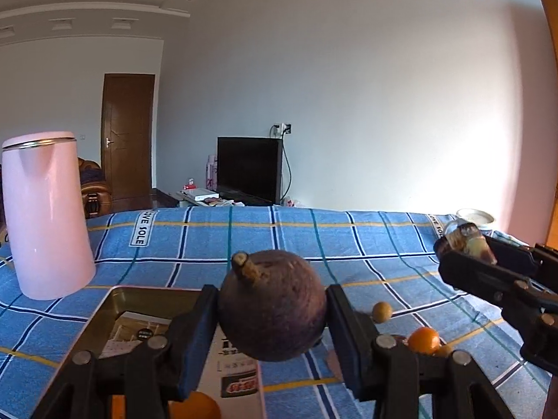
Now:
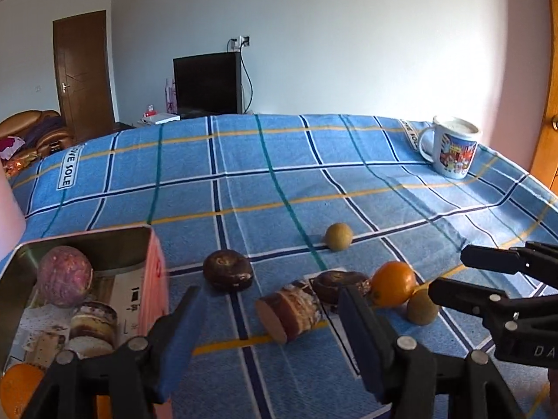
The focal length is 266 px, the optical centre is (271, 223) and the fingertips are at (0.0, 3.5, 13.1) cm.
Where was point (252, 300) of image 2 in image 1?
[321, 354]
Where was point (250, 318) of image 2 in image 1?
[320, 366]
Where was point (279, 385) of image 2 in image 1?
[345, 409]
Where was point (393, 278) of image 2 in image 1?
[423, 338]
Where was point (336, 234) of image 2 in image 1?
[380, 310]
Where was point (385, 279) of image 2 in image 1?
[418, 339]
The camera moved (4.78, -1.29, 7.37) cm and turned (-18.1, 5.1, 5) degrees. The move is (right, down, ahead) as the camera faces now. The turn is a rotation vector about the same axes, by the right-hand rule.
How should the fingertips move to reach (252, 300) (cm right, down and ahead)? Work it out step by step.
In image 1: (321, 354)
Lens distortion: too large to triangulate
Depth by eye ≈ 19.2 cm
Right of the camera = (x − centre x) × depth ÷ focal length = (252 − 271) × 19.2 ÷ 266 = -1.4 cm
Down from the camera = (y − centre y) × depth ÷ focal length = (300 − 223) × 19.2 ÷ 266 = 5.6 cm
From the fingertips = (right, down, depth) − fingertips = (-1.4, 5.6, 19.2) − (0.0, 3.5, 13.1) = (-1.4, 2.1, 6.1) cm
Between the fingers? no
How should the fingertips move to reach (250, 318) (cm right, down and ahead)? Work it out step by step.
In image 1: (320, 366)
Lens distortion: too large to triangulate
Depth by eye ≈ 17.9 cm
Right of the camera ≈ -1.5 cm
Down from the camera ≈ 6.7 cm
From the fingertips = (right, down, depth) − fingertips = (-1.5, 6.7, 17.9) − (0.0, 3.5, 13.1) = (-1.5, 3.2, 4.8) cm
Between the fingers? no
